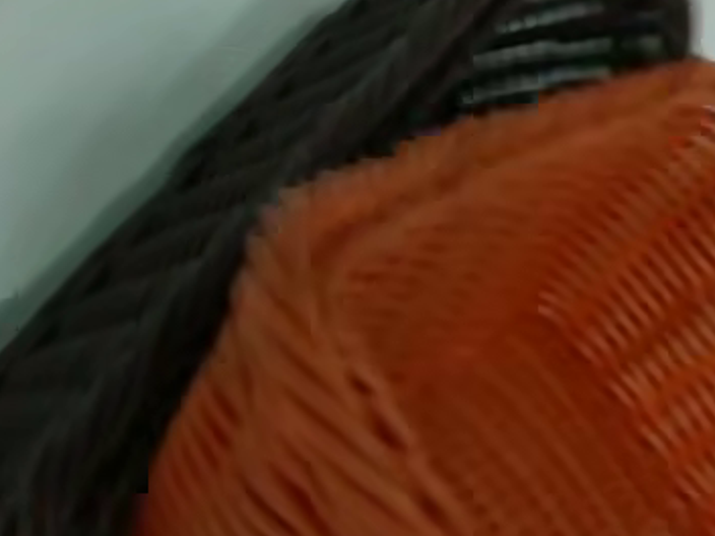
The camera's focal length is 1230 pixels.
The point at column 19, row 76 is less than 100 millimeters from camera, true?
(A) No
(B) Yes
(A) No
Please give distance of the point at column 19, row 76 from the point at column 78, row 15.
(A) 23 millimeters
(B) 6 millimeters
(C) 11 millimeters
(D) 3 millimeters
(A) 23 millimeters
what is the distance from camera to the point at column 242, row 37 minus the distance to the point at column 35, row 33
(A) 179 millimeters
(B) 102 millimeters
(C) 33 millimeters
(D) 58 millimeters
(D) 58 millimeters
how far the point at column 242, row 37 from the point at column 35, row 33
(A) 72 millimeters
(B) 226 millimeters
(C) 127 millimeters
(D) 40 millimeters
(A) 72 millimeters
What distance separates the point at column 108, row 110 from the camera?
(A) 297 millimeters
(B) 138 millimeters
(C) 639 millimeters
(A) 297 millimeters
